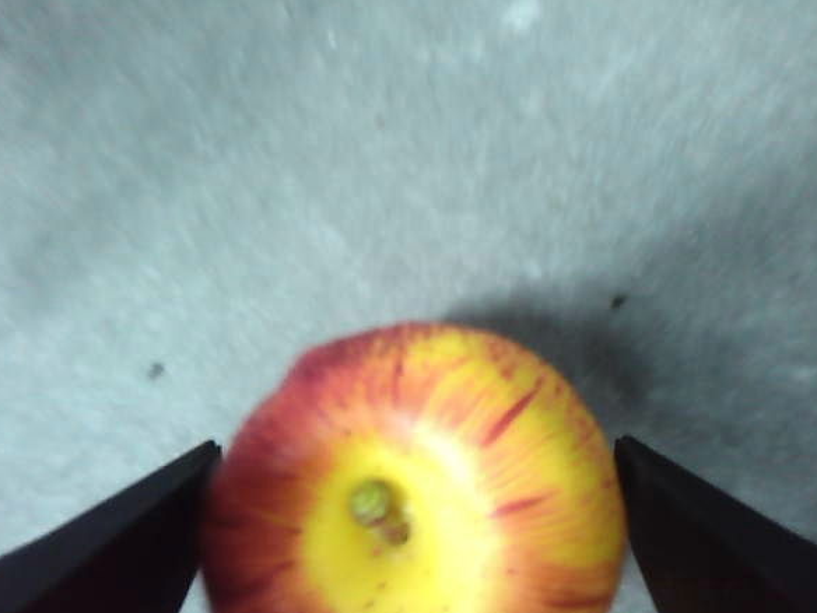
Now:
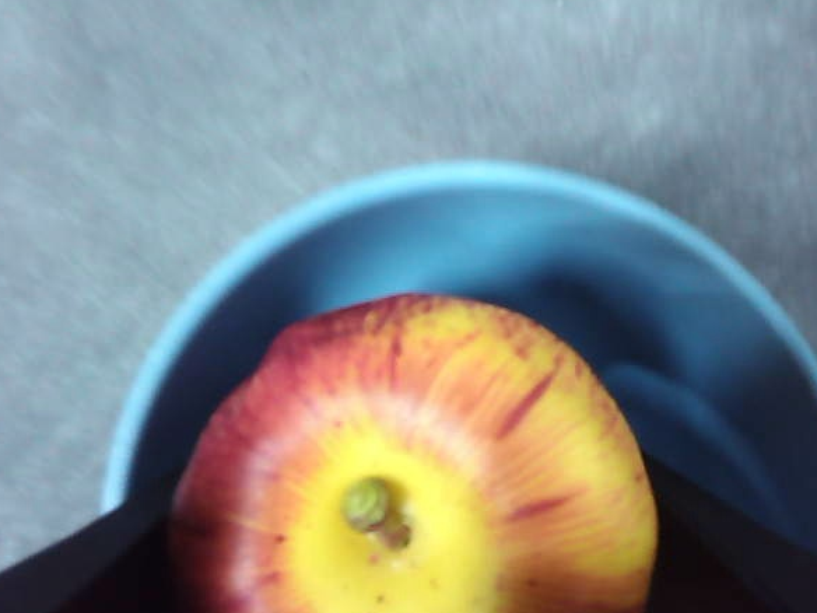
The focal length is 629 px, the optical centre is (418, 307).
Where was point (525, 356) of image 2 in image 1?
moved
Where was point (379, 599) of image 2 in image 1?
moved
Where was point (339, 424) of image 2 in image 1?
moved
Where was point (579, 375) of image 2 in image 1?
moved
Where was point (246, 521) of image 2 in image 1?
moved
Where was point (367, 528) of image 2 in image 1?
moved
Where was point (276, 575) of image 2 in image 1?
moved
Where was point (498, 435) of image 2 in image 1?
moved
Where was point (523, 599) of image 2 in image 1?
moved
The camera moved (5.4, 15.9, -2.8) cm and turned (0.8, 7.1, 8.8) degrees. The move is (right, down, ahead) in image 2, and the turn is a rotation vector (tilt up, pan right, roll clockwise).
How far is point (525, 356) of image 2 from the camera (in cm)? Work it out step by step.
Match in image 1: it moved, so can't triangulate
Depth by eye ≈ 8.0 cm
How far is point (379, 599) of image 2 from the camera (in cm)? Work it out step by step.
Match in image 1: it moved, so can't triangulate
Depth by eye ≈ 7.4 cm
